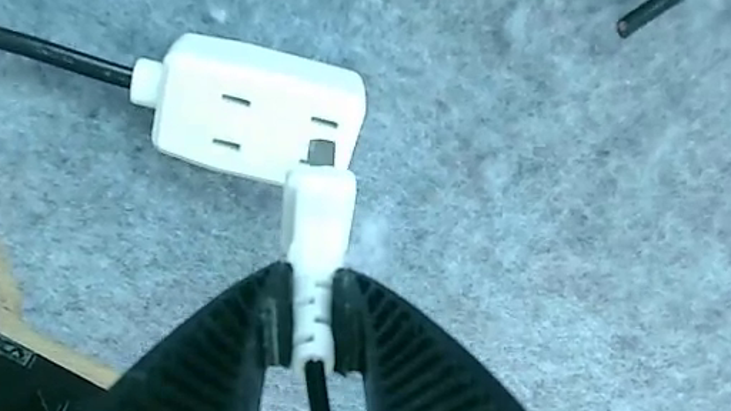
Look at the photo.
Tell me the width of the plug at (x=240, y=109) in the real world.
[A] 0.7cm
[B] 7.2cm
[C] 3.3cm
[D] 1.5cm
[C] 3.3cm

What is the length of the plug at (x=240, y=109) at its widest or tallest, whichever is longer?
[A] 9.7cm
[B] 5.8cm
[B] 5.8cm

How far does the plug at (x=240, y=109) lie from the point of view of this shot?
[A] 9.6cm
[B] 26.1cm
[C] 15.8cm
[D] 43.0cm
[C] 15.8cm

